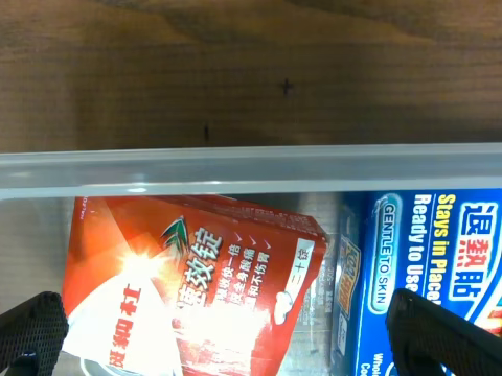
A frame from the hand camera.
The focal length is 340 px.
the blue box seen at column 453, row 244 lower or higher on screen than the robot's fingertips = higher
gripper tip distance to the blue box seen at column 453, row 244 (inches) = 3.4
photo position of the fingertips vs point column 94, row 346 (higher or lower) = higher
